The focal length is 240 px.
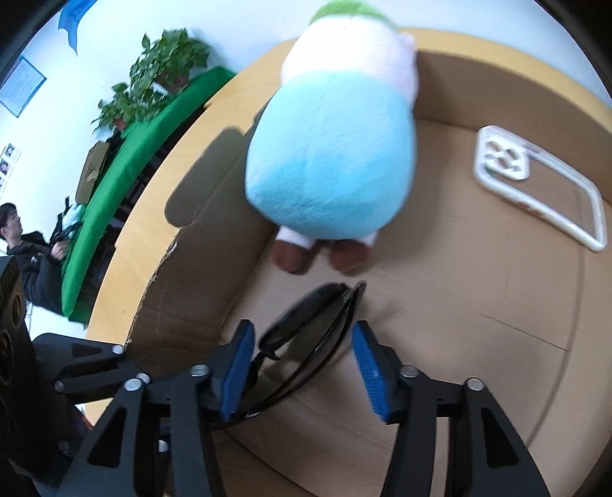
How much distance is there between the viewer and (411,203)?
15.3 cm

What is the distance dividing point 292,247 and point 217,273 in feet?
0.185

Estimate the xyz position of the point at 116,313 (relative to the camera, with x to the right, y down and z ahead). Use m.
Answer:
(-0.297, 0.080, 0.282)

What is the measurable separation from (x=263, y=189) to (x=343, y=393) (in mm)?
125

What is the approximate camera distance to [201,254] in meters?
0.146

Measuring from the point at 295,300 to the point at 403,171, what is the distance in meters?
0.108

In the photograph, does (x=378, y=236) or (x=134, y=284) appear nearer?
(x=378, y=236)

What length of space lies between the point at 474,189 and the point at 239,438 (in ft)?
0.858

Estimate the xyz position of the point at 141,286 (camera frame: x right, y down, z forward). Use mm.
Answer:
(-220, 32, 266)

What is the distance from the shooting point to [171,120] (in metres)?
0.665

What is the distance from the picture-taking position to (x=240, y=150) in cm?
14.0

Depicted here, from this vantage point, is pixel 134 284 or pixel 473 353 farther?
pixel 134 284

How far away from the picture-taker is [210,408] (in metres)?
0.061

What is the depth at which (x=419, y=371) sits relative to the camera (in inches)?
2.92

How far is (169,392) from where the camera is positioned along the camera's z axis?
0.216 feet

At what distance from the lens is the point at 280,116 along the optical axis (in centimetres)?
9.4

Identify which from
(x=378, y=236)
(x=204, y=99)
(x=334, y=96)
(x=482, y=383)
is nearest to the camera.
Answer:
(x=482, y=383)
